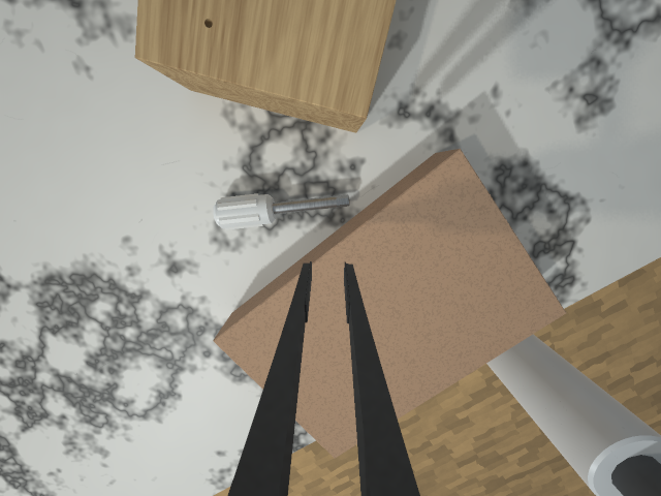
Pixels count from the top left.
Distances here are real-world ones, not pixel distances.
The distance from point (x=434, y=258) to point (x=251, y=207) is 13.8 cm.
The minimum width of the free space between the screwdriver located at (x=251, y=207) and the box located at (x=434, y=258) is 1.1 cm.
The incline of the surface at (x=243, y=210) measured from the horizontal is 6 deg.
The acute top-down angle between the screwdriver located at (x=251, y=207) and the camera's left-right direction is 6 deg.
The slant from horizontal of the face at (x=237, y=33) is 0 deg.
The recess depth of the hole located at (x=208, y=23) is 0.4 cm.
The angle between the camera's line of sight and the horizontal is 75 deg.
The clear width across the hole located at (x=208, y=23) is 0.4 cm.
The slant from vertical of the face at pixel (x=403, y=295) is 90 deg.
